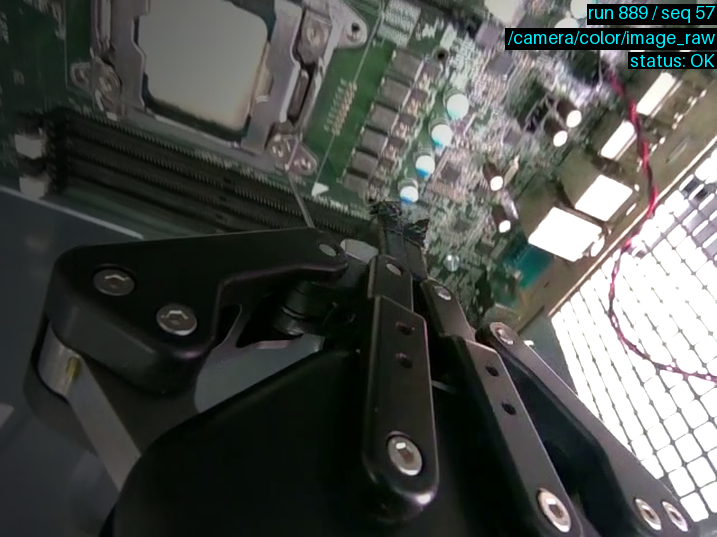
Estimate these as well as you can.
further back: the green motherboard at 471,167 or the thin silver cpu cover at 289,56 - the green motherboard
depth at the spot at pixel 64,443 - 14cm
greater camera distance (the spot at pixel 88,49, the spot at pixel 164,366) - the spot at pixel 88,49
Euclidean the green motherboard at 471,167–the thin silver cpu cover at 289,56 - 8cm
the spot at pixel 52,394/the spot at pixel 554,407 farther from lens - the spot at pixel 554,407
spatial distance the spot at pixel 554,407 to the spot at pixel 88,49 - 20cm
